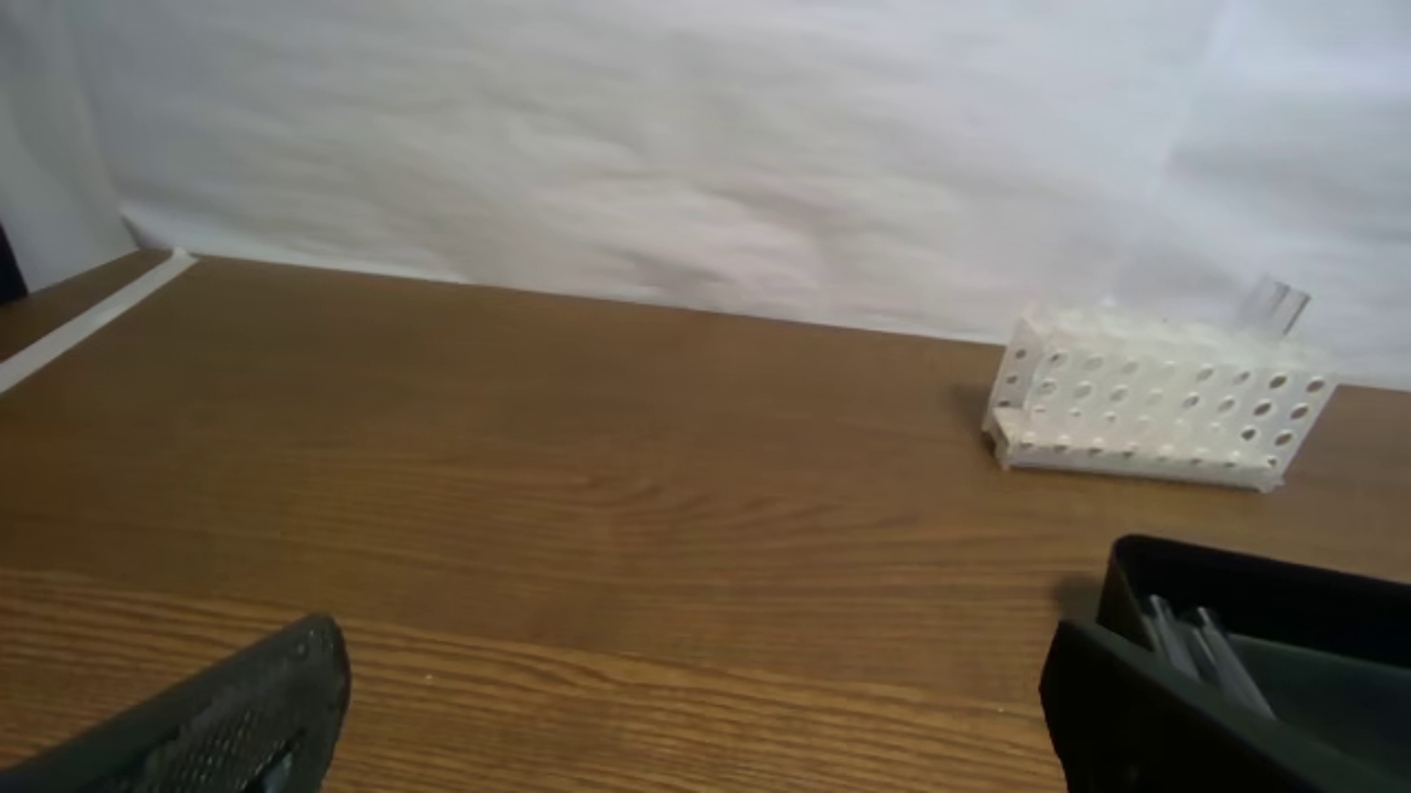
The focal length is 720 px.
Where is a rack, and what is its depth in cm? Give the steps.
Position in the image: (1158, 395)
Endpoints: (1153, 476), (1167, 323)
Apparent span = √((1167 - 1153)² + (476 - 323)²) = 154 px
True span ≈ 9.8 cm
Depth = focal length × true span / apparent span = 720 × 9.8 / 154 = 45.8 cm
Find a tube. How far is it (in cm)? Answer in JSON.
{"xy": [1271, 302], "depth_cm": 50.4}
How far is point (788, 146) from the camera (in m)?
0.57
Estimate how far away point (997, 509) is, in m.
0.42
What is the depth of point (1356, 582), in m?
0.32
